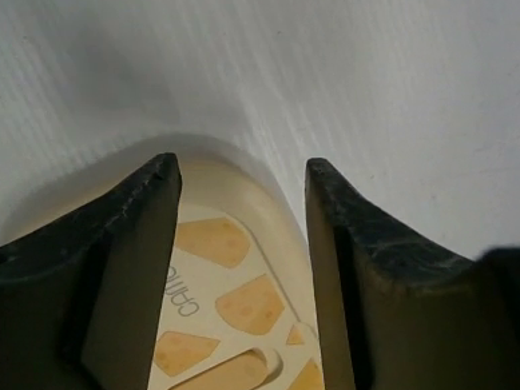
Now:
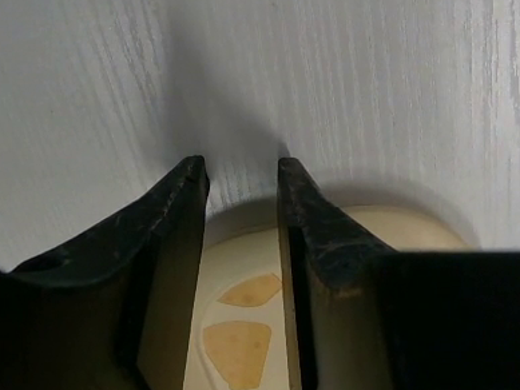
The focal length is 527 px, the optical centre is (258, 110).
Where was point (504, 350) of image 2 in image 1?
on the gripper
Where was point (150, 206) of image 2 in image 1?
on the gripper
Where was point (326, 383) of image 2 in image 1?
on the gripper
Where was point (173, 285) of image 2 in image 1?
on the gripper
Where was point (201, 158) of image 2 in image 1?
on the gripper
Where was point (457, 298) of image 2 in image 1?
on the gripper
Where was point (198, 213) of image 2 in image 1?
on the gripper
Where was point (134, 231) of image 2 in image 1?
on the gripper
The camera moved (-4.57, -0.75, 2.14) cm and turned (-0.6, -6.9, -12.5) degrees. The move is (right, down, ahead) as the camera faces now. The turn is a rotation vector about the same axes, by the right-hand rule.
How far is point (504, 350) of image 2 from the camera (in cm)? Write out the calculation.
In image 1: it moves with the camera, so can't triangulate
Estimated depth ≈ 3.0 cm
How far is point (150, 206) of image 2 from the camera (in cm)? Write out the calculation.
In image 1: it moves with the camera, so can't triangulate
Estimated depth ≈ 10.3 cm
